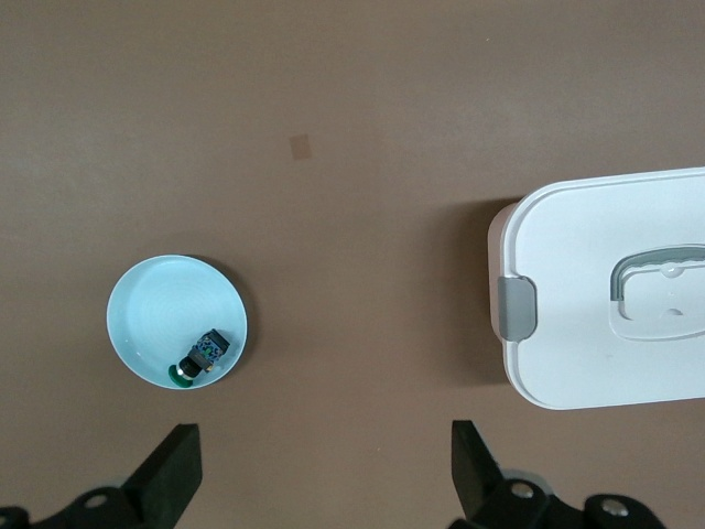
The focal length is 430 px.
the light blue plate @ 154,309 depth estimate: 0.58 meters
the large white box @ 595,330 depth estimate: 0.43 meters
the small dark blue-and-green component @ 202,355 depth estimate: 0.56 meters
